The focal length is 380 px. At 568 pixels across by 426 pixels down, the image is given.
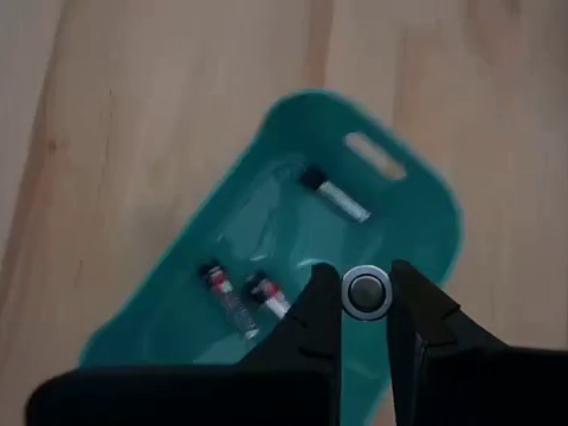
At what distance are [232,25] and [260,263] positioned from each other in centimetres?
13.3

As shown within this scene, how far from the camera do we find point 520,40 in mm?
263

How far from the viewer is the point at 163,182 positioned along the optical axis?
0.20 m

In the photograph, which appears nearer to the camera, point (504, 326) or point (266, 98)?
point (266, 98)

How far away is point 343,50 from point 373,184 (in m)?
0.09

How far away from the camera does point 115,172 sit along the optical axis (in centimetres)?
19.4

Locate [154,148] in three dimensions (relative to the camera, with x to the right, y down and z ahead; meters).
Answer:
(-0.066, -0.033, 0.200)

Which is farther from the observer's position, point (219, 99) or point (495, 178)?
point (495, 178)

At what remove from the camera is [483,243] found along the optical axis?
0.783 feet

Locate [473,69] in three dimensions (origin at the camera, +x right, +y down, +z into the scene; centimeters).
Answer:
(12.8, -9.7, 25.1)

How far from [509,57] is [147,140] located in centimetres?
24.7

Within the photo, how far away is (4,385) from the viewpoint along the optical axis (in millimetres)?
175

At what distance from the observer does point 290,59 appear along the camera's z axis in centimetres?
22.1

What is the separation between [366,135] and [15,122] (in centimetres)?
16.3

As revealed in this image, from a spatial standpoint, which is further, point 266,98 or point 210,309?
point 266,98

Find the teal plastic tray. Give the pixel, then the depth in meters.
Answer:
[425,225], 0.182 meters

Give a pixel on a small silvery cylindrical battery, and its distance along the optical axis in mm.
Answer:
[368,294], 87 mm

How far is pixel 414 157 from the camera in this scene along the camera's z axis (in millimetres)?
166

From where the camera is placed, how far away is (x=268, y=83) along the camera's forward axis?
217 millimetres
